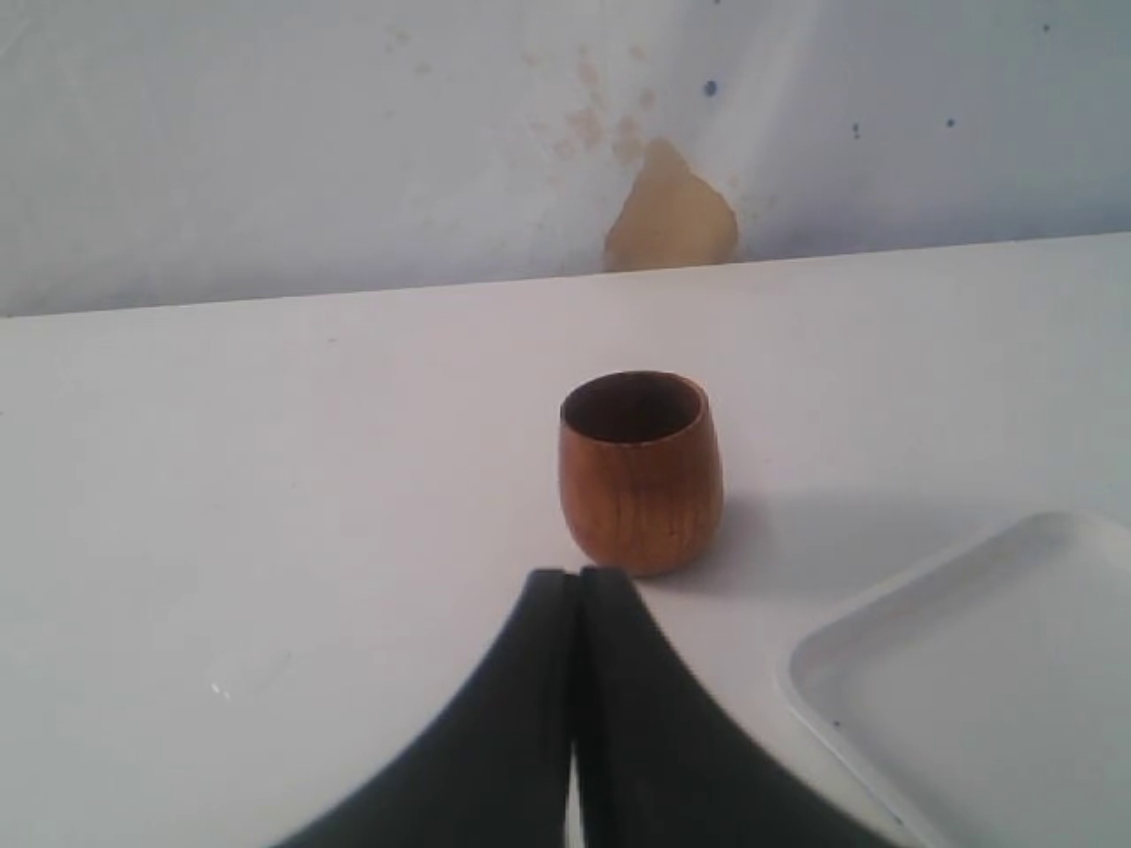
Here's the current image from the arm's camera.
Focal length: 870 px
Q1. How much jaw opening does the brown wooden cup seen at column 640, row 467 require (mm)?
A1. 72 mm

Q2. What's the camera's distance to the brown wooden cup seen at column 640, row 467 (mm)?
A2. Around 359 mm.

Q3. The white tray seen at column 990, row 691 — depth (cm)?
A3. It's about 32.0 cm away.

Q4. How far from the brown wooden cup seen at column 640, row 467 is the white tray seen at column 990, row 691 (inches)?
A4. I'd say 6.0 in.

